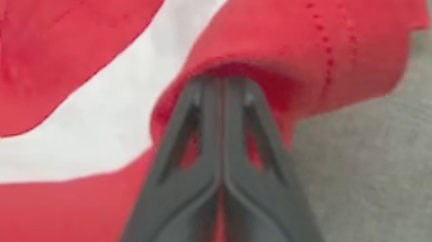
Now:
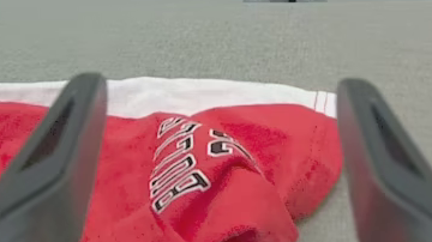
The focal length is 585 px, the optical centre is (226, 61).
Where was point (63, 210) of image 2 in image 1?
on the gripper
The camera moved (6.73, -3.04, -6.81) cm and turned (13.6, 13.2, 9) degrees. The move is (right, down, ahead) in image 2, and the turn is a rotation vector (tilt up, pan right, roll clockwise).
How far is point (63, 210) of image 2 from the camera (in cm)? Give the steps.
Same point in image 1: it moves with the camera, so can't triangulate
Estimated depth: about 8.3 cm
